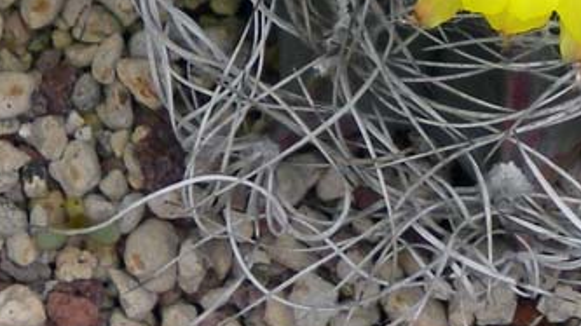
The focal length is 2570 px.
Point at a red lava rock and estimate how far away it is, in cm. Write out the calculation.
Pixel: (157, 150)
Endpoints: (145, 108), (166, 187)
Apparent size = sqrt((166 - 145)^2 + (187 - 108)^2) = 82 px
Physical size: about 1.5 cm
Distance from the camera = focal length * physical size / apparent size = 2570 * 1.5 / 82 = 47.0 cm
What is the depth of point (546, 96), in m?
0.396
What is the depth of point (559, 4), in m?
0.347
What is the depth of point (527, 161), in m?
0.408
